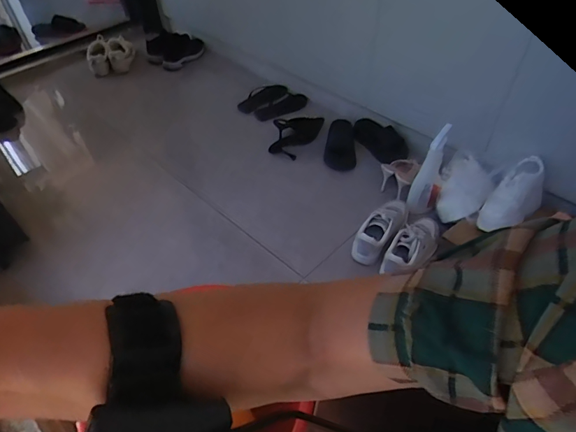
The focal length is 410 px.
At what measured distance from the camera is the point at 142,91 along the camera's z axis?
1843mm

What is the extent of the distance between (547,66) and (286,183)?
0.719 metres

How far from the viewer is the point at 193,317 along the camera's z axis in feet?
0.783

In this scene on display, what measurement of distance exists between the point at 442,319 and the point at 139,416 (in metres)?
0.161

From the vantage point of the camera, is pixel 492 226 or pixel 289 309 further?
pixel 492 226

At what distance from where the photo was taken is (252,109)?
1599 mm

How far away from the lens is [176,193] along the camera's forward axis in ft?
4.543

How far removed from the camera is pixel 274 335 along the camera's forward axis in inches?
10.18

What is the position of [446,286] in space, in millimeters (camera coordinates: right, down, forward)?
(88, 40, 228)

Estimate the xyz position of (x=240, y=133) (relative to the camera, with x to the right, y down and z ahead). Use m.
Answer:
(-0.200, -0.347, 1.712)

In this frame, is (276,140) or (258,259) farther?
(276,140)

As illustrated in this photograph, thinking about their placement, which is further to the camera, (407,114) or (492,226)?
(407,114)

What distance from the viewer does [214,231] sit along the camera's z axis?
117.6 centimetres

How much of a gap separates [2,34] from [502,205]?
84.63 inches

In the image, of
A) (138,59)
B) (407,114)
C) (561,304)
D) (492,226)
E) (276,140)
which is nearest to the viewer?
(561,304)

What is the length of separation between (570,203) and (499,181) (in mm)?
252

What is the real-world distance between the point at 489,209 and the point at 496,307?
36.25 inches

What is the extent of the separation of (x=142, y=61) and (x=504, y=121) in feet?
4.829

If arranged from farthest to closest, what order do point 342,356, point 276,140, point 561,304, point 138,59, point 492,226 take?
point 138,59, point 276,140, point 492,226, point 342,356, point 561,304

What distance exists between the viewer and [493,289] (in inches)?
8.16

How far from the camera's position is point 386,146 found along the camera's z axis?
139.2 centimetres

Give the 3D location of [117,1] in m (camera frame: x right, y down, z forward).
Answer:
(-0.889, -1.114, 2.125)

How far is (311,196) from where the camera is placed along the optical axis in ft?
4.096
